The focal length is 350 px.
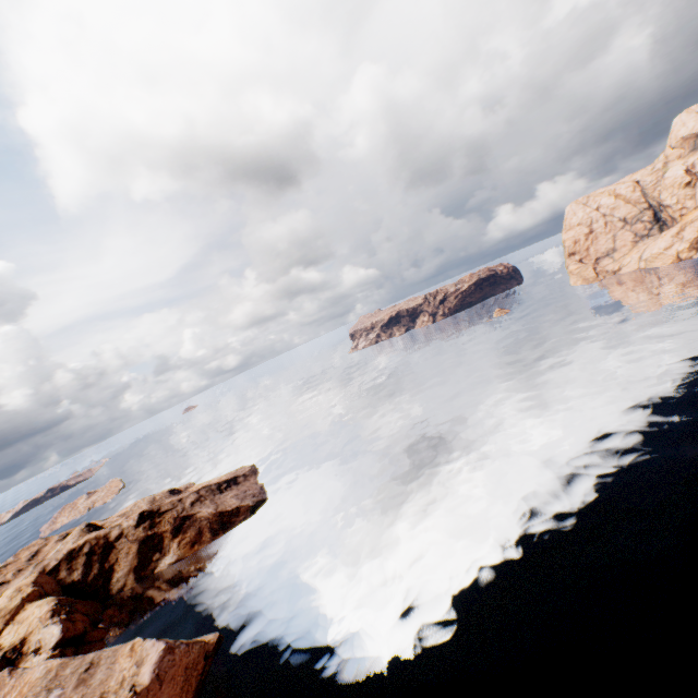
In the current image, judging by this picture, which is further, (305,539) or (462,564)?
(305,539)

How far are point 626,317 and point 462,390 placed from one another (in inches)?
1555

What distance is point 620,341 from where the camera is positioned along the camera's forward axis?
6744cm

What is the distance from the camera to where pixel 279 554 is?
4997 cm

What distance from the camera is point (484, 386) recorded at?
75.0 metres

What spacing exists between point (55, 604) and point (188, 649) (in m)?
31.8

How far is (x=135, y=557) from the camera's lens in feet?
199

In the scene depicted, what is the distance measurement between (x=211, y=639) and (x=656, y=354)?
2921 inches

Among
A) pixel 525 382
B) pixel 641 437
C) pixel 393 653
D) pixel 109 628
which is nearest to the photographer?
pixel 393 653

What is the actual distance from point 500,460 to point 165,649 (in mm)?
42802

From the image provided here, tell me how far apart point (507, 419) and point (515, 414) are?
1586mm

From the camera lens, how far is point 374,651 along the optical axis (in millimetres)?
30719

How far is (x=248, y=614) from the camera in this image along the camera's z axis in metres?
41.5

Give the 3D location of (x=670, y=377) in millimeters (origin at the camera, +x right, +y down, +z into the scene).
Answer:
(45843, 4125, 49812)

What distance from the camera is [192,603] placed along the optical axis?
47969mm

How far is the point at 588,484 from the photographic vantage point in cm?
3800

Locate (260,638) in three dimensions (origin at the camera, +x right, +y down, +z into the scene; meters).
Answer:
(-9.53, 31.06, 37.44)

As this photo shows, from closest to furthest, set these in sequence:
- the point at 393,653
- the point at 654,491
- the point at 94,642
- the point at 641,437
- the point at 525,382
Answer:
the point at 393,653 < the point at 654,491 < the point at 641,437 < the point at 94,642 < the point at 525,382

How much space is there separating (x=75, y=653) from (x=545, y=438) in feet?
226

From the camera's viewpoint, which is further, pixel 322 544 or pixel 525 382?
pixel 525 382

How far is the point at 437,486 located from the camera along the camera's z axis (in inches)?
1930

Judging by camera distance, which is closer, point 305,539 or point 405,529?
point 405,529

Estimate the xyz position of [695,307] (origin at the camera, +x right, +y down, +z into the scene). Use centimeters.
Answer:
(6716, -814, 6769)
